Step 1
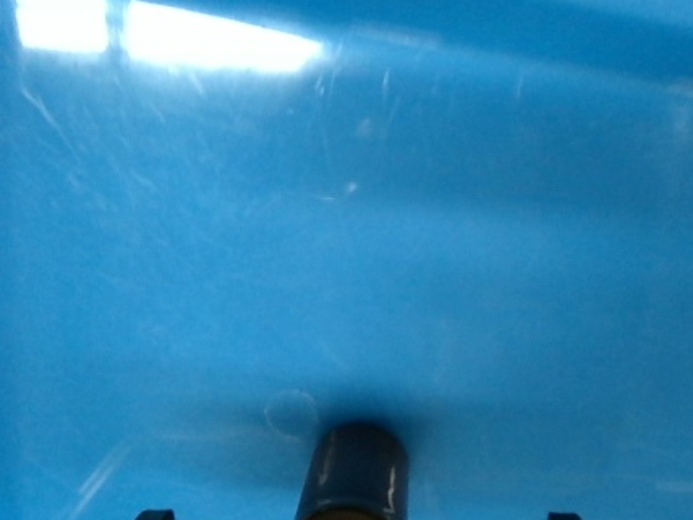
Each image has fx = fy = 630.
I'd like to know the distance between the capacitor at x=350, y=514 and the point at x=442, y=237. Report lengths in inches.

Approx. 2.9 inches.

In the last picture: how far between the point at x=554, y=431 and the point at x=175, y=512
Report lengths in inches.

Approx. 4.8 inches.

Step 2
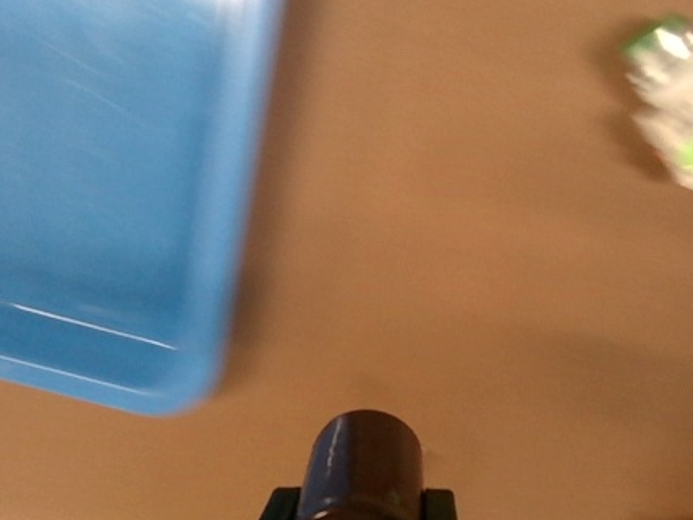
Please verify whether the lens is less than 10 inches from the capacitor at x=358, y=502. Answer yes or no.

Yes.

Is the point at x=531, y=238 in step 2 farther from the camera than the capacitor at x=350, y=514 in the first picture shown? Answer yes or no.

Yes.

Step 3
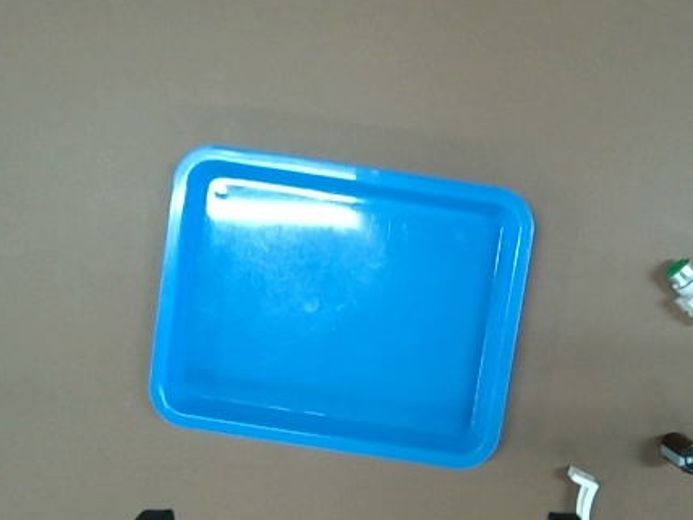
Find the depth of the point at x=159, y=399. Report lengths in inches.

Approx. 23.5 inches.

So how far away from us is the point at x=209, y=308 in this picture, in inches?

Approx. 24.3 inches.

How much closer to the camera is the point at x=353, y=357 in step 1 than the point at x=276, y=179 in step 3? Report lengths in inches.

16.7 inches.

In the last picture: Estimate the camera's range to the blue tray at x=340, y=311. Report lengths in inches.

Approx. 23.9 inches.

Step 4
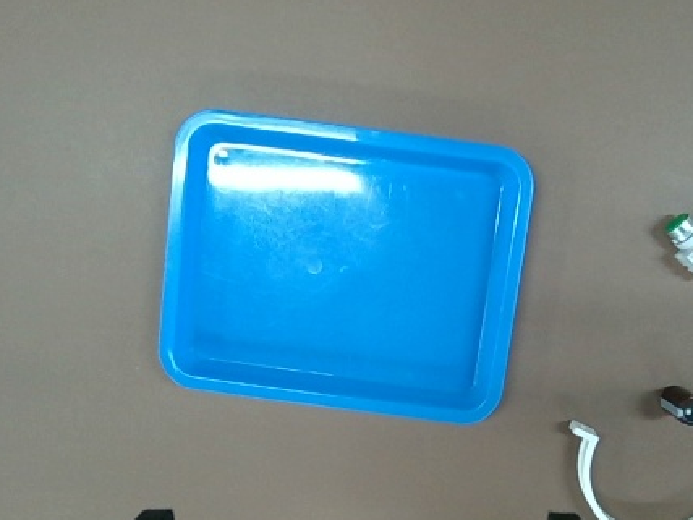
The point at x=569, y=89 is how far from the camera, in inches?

Approx. 23.2 inches.

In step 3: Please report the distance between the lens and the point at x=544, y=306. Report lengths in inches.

Approx. 23.2 inches.

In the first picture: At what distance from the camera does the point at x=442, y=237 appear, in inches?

Approx. 6.6 inches.

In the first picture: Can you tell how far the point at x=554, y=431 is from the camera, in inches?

Approx. 7.1 inches.

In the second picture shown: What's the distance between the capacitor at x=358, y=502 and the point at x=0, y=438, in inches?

Approx. 12.0 inches.

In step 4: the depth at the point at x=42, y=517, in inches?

Approx. 26.1 inches.

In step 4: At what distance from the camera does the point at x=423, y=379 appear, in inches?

Approx. 24.3 inches.

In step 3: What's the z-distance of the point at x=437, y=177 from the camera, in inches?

Approx. 23.6 inches.

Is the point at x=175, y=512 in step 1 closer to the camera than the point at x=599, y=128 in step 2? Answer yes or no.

Yes.

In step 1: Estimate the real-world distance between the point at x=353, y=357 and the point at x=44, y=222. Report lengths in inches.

Approx. 3.6 inches.

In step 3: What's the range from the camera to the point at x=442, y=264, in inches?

Approx. 23.5 inches.

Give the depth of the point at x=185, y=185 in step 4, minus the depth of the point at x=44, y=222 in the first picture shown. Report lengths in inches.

16.9 inches.

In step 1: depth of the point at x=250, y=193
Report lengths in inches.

Approx. 6.7 inches.

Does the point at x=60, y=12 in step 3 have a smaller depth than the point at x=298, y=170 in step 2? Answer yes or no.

No.

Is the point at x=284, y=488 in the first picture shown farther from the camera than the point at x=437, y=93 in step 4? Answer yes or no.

No.

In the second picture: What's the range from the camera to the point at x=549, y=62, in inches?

Approx. 10.3 inches.

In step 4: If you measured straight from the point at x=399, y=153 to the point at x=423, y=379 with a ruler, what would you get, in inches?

Approx. 8.7 inches.

